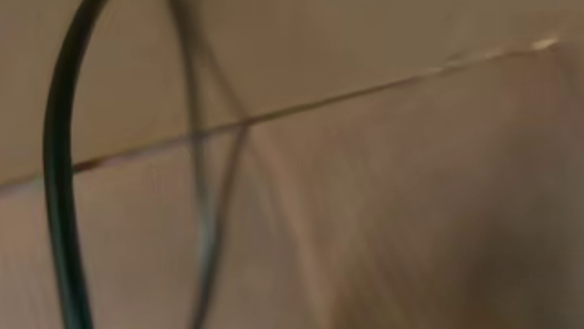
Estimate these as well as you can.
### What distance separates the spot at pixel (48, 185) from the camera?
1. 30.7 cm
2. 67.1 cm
1

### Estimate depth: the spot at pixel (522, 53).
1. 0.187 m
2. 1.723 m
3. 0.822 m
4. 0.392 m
4

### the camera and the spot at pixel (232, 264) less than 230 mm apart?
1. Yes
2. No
2

